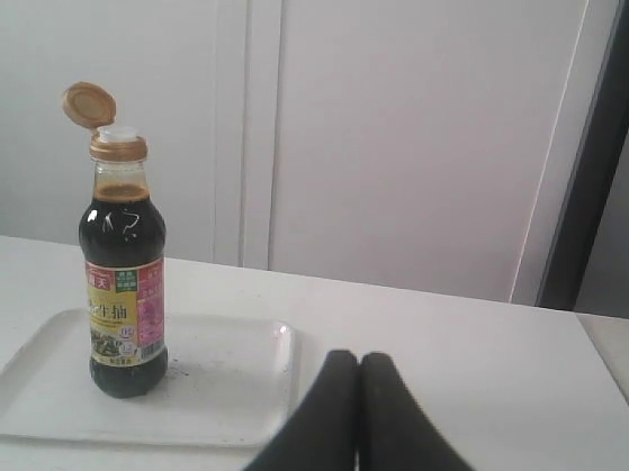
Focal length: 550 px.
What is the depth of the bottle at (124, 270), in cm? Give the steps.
Physical size ≈ 26.2 cm
Opposite edges: (106, 92), (137, 395)
Size in pixels = √((137 - 106)² + (395 - 92)²) = 305 px
Distance from the camera = focal length × physical size / size in pixels = 550 × 26.2 / 305 = 47.2 cm
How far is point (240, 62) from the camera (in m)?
1.103
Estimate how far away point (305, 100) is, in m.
1.123
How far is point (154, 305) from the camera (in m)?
0.479
